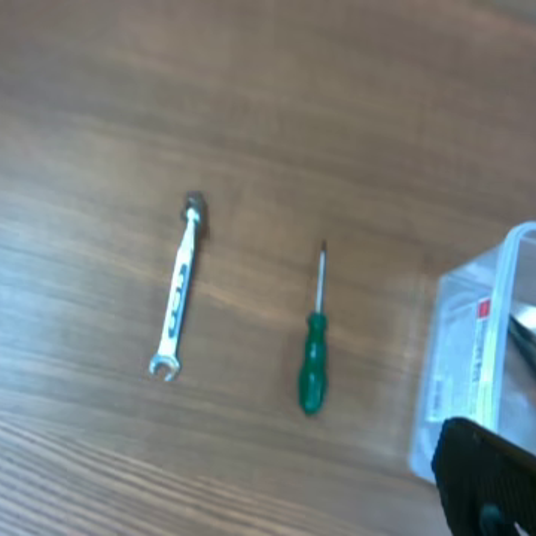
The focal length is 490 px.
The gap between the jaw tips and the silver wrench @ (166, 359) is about 10.1 inches.
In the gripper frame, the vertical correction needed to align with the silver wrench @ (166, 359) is 5.5 inches down.
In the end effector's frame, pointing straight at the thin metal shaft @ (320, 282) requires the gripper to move down.
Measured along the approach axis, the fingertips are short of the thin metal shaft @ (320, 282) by 10.6 inches.
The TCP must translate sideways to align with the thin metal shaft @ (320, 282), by 3.4 inches to the right.
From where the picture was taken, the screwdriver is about 14.0 inches away.
